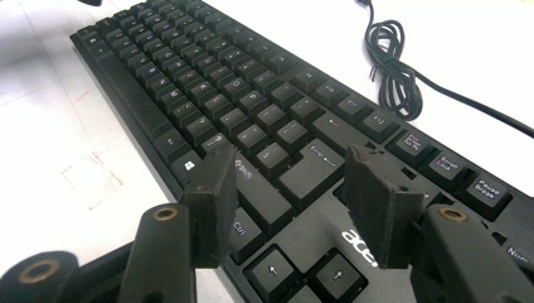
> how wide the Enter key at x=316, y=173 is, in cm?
2.0 cm wide.
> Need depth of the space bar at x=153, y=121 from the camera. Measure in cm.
The space bar at x=153, y=121 sits about 17.7 cm away.
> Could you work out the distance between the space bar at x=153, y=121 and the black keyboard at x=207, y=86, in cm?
I get 4.4 cm.
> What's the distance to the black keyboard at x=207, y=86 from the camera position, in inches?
7.5 in, roughly.
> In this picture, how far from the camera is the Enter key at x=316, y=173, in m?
0.139 m, roughly.
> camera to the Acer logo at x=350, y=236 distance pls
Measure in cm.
12.2 cm or so.
